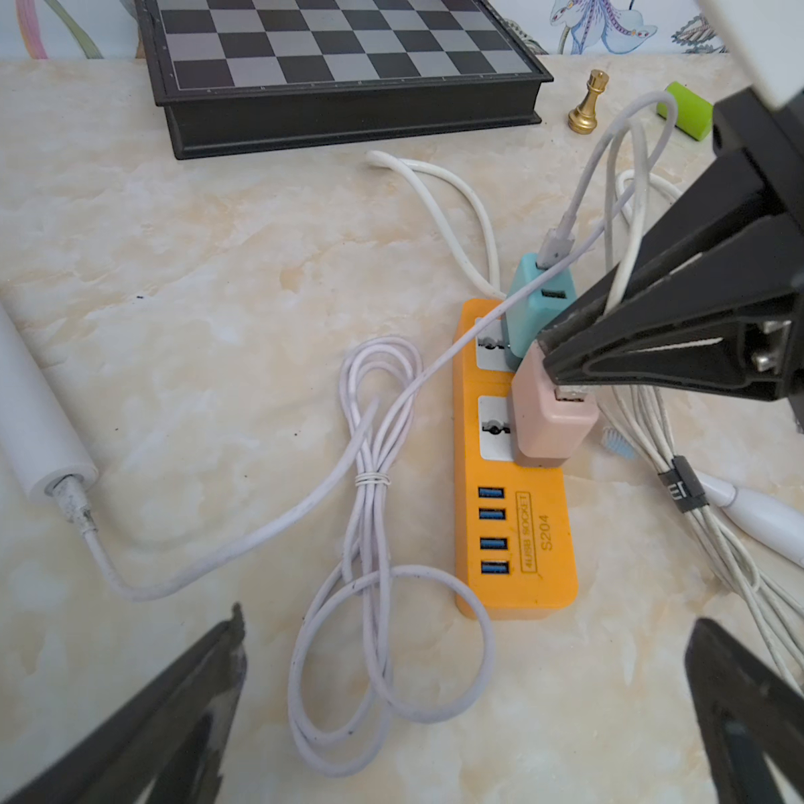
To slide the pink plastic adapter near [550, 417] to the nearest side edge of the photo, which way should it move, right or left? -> right
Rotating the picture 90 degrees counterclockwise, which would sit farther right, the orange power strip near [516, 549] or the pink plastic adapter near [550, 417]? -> the orange power strip
